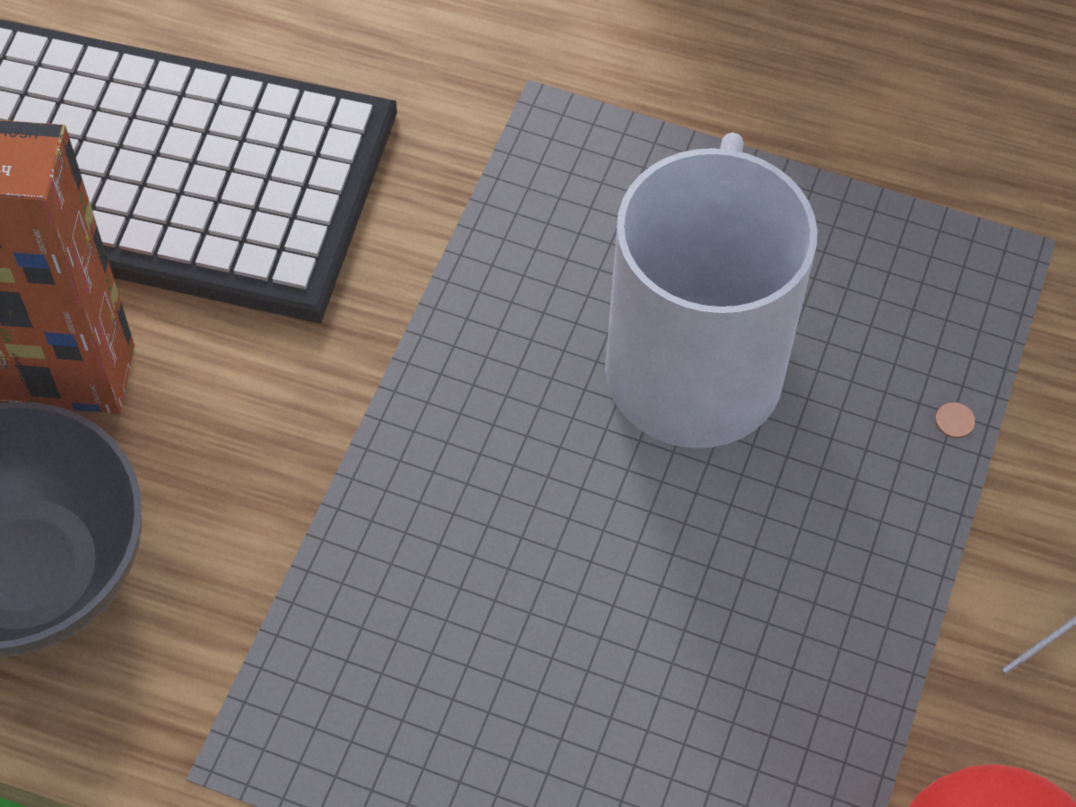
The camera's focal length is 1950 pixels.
Between the spot at pixel (946,83) and the mug at pixel (707,257), what's the distance? Roughly is fine. Spell it out.
One hundred ninety-two millimetres.
Along the viewing direction, how far away is the mug at pixel (707,257)? Roughly is fine. Spell it out.
Nine hundred two millimetres.
what depth is the coin at pixel (955,420) at
Roughly is fine. Spell it out.
Nine hundred millimetres.
